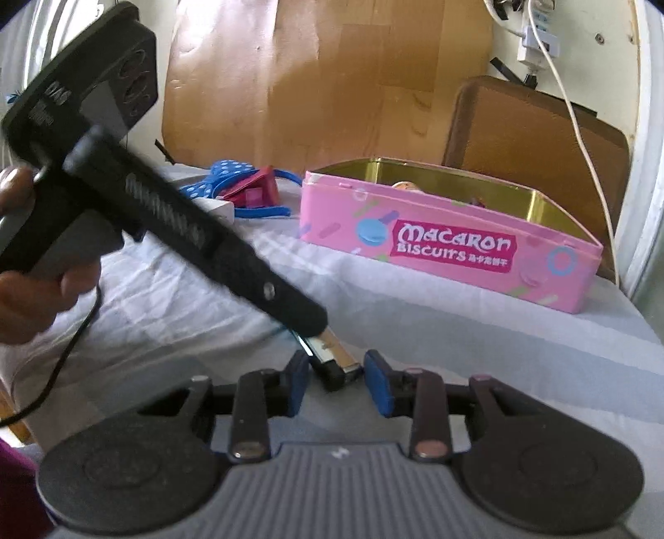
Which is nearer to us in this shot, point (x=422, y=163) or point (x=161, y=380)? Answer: Point (x=161, y=380)
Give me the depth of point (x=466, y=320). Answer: 218 mm
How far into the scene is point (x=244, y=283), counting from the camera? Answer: 110 mm
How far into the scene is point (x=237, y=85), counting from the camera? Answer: 548 mm
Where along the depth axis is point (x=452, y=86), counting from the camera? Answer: 431 mm
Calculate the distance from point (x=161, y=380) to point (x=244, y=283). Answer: 90 mm
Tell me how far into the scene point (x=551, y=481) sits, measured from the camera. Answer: 39 mm
